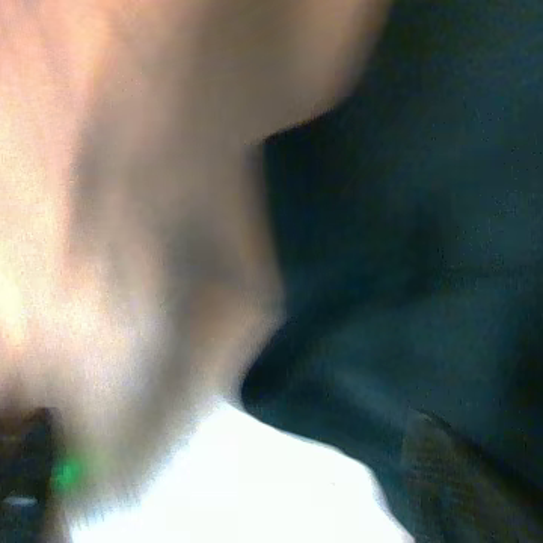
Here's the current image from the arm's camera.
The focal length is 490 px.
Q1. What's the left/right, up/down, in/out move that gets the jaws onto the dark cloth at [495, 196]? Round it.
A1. 3 in to the right; 1 in up; 3 in forward

